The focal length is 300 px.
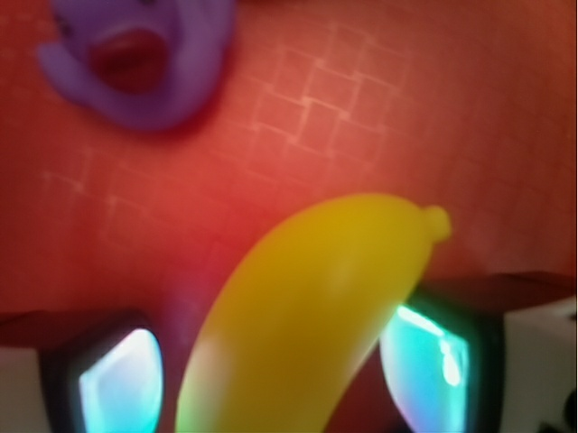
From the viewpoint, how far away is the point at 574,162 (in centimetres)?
7.2

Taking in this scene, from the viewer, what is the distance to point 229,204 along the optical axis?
7.5cm

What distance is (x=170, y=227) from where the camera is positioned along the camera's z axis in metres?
0.076

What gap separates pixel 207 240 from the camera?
0.249 feet
